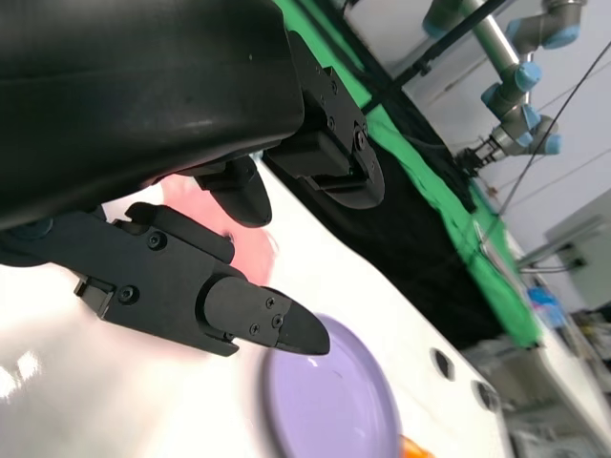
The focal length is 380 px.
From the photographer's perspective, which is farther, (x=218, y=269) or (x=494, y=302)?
(x=494, y=302)

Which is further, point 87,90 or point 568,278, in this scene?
point 568,278

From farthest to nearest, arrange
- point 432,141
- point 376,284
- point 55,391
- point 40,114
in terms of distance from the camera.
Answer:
1. point 432,141
2. point 376,284
3. point 55,391
4. point 40,114

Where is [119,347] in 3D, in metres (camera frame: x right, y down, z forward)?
(-0.144, 0.090, 0.284)

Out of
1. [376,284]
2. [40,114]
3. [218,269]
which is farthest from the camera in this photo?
[376,284]

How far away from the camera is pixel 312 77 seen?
0.117 meters

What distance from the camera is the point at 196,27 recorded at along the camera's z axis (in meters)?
0.068

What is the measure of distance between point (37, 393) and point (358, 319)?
16.00 inches

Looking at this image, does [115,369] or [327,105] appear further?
[115,369]

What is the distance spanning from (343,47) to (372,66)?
156 mm

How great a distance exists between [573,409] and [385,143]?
93.0cm

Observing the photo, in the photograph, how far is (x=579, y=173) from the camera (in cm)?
165.5

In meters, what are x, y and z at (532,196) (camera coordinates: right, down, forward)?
(1.032, -0.154, 1.751)

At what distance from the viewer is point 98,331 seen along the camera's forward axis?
0.915ft

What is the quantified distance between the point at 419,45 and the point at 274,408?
1.586 meters

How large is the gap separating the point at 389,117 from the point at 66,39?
1.040 meters

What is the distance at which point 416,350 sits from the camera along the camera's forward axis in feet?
2.090

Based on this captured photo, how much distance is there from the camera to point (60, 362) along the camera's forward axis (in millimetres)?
249

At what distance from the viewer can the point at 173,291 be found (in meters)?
0.102

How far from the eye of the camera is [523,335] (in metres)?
0.972

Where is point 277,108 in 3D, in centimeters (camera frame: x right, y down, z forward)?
(-0.7, -2.7, 8.5)

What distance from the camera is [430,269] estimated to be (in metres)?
0.970

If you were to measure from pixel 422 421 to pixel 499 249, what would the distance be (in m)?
0.871
